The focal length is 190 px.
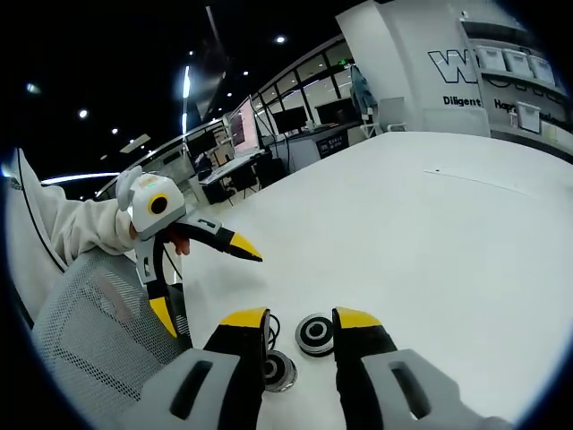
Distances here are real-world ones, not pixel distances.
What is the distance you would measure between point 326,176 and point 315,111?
376.1 cm

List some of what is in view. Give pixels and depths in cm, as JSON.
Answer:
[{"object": "wheel", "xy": [315, 334], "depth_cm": 14.5}]

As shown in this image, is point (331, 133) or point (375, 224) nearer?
point (375, 224)

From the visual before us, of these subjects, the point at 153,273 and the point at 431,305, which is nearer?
the point at 431,305

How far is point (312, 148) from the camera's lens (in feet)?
7.024

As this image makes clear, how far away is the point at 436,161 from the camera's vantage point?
40.8cm

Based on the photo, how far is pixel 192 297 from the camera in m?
0.268

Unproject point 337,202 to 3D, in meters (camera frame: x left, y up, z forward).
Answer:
(-0.090, 0.039, 0.391)

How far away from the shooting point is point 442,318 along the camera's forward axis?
120 mm

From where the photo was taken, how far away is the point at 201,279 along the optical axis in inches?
12.04

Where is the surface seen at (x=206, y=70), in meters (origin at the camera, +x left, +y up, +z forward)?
(0.363, 0.615, 0.533)

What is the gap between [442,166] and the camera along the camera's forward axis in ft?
1.220

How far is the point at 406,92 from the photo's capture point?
1.561m

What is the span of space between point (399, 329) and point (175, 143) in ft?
17.689

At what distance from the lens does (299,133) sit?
2.572 m

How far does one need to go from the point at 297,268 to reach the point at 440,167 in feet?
1.420

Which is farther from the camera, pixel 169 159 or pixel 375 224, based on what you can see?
pixel 169 159

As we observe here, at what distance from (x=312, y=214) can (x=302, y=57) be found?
4111 mm
